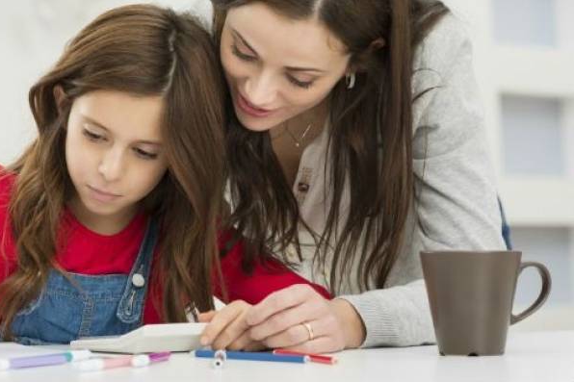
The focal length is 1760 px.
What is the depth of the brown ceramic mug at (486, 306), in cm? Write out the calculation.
Opposite edges: (425, 287), (551, 287)
Actual size across the line of sight ≈ 12.3 cm
Size in pixels = 551 - 425 = 126 px
Depth = focal length × actual size / size in pixels = 1760 × 12.3 / 126 = 171.8 cm
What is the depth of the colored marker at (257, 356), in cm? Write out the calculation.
Opposite edges: (194, 353), (307, 358)
Actual size across the line of sight ≈ 11.0 cm
Size in pixels = √((307 - 194)² + (358 - 353)²) = 113 px
Depth = focal length × actual size / size in pixels = 1760 × 11.0 / 113 = 171.3 cm
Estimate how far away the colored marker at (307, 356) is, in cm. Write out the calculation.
Opposite edges: (273, 352), (336, 360)
Actual size across the line of sight ≈ 6.0 cm
Size in pixels = √((336 - 273)² + (360 - 352)²) = 64 px
Depth = focal length × actual size / size in pixels = 1760 × 6.0 / 64 = 165.0 cm
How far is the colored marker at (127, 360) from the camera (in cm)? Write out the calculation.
Opposite edges: (74, 366), (169, 357)
Actual size across the line of sight ≈ 8.8 cm
Size in pixels = √((169 - 74)² + (366 - 357)²) = 95 px
Depth = focal length × actual size / size in pixels = 1760 × 8.8 / 95 = 163.0 cm
